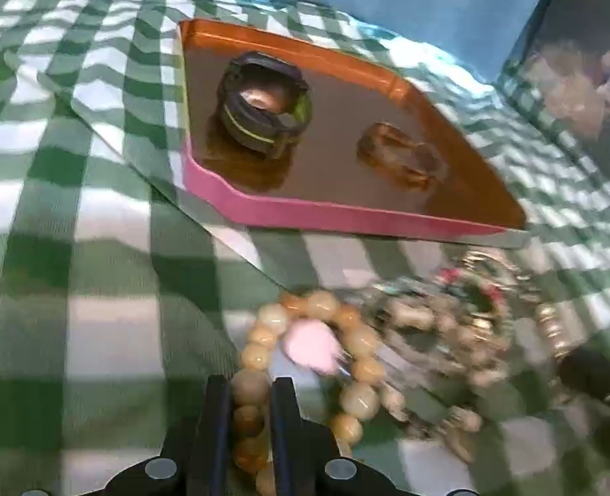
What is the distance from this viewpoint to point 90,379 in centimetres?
11.1

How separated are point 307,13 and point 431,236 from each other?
40.4 centimetres

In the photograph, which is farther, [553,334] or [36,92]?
[553,334]

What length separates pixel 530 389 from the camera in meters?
0.188

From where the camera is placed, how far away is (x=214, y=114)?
25.1cm

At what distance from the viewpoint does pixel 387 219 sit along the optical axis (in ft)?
0.695

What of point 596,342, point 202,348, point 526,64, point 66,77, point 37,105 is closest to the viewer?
point 202,348

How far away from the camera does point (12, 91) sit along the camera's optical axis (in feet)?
0.626

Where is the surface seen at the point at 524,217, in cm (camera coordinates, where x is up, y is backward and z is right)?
(2.5, -28.0, 16.6)

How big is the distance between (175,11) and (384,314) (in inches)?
14.36

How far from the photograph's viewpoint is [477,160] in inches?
13.14

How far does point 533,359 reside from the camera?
0.675 ft

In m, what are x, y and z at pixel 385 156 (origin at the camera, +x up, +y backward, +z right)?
(0.065, -0.286, 0.058)

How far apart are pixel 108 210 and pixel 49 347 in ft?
0.220

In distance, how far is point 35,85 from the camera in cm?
19.7

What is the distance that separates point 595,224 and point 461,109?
0.738 feet

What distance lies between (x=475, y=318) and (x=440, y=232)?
0.188 feet

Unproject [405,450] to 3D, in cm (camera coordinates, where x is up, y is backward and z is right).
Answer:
(-7.5, -13.9, 4.0)

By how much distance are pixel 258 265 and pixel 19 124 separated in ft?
0.486

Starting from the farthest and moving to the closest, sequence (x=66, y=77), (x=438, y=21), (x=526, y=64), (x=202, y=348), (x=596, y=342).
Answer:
(x=526, y=64)
(x=438, y=21)
(x=596, y=342)
(x=66, y=77)
(x=202, y=348)

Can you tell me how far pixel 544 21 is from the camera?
603mm

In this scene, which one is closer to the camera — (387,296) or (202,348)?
(202,348)

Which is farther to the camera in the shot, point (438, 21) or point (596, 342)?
point (438, 21)
